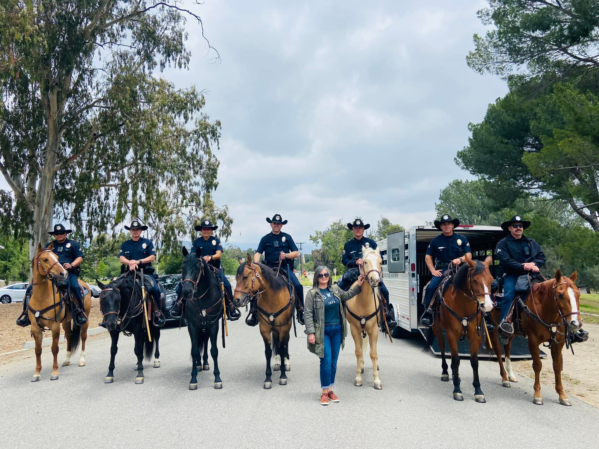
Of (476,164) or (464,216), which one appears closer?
(476,164)

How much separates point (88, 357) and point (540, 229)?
17576 millimetres

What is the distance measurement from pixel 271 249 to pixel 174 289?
895cm

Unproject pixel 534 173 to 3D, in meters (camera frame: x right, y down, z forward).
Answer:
(9.29, -2.02, 16.75)

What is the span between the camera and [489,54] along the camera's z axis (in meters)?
20.4

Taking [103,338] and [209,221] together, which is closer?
[209,221]

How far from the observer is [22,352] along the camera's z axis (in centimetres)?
1035

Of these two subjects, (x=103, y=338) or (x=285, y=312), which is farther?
(x=103, y=338)

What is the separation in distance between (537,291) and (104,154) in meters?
19.4

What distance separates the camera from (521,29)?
1788 cm

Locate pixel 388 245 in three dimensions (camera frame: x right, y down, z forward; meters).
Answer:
(2.75, 0.63, 13.04)

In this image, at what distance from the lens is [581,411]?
5.68 meters

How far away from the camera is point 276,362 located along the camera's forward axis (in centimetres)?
843

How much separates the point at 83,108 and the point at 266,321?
56.1 feet

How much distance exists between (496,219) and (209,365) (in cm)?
4121

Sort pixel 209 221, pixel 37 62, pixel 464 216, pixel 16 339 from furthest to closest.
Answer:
pixel 464 216
pixel 37 62
pixel 16 339
pixel 209 221

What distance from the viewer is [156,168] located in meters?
20.9

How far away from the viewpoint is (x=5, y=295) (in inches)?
1091

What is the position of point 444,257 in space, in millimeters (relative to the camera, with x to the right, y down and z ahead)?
(2652, 597, 7750)

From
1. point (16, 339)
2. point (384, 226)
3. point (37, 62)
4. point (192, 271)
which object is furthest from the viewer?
point (384, 226)

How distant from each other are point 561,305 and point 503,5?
58.5ft

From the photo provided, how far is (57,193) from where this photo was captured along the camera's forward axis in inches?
788

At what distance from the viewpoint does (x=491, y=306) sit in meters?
5.77
